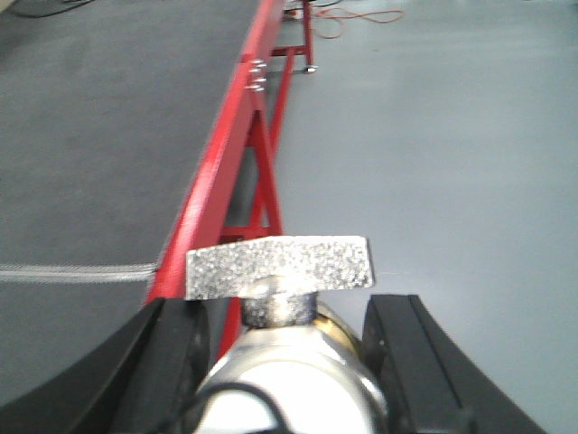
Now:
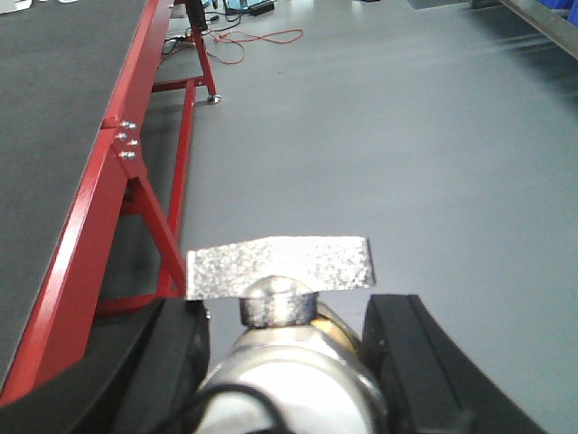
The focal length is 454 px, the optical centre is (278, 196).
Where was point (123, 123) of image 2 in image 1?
[256, 60]
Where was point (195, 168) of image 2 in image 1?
[285, 128]
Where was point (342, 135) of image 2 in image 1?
[429, 113]
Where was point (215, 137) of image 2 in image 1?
[306, 104]
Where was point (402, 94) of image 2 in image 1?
[496, 81]
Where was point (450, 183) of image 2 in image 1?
[530, 168]
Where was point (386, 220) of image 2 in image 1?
[459, 193]
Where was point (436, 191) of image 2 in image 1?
[515, 174]
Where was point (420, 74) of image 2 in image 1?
[518, 64]
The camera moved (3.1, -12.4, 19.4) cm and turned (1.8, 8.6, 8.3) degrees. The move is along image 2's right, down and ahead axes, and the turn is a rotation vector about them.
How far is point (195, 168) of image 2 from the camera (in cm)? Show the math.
Same point in image 1: (285, 128)
Lens distortion: small
Without the rotation = (285, 128) rotated by (-1.8, -8.6, -8.3) degrees = (208, 147)
Shift in y = 147 - 168 = -21 px
Pixels from centre = 147 - 196 = -49 px
Depth = (focal length × move down - pixels from centre × move ahead) / shift = (454 × (-12.4) - (-49) × 19.4) / (-21) = (-5629.6 - (-950.6)) / (-21) = -4679 / (-21) = 222.8 cm
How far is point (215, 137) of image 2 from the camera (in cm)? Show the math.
Same point in image 1: (306, 104)
Lens distortion: small
Without the rotation = (306, 104) rotated by (-1.8, -8.6, -8.3) degrees = (225, 120)
Shift in y = 120 - 137 = -17 px
Pixels from centre = 120 - 196 = -76 px
Depth = (focal length × move down - pixels from centre × move ahead) / shift = (454 × (-12.4) - (-76) × 19.4) / (-17) = (-5629.6 - (-1474.4)) / (-17) = -4155.2 / (-17) = 244.4 cm
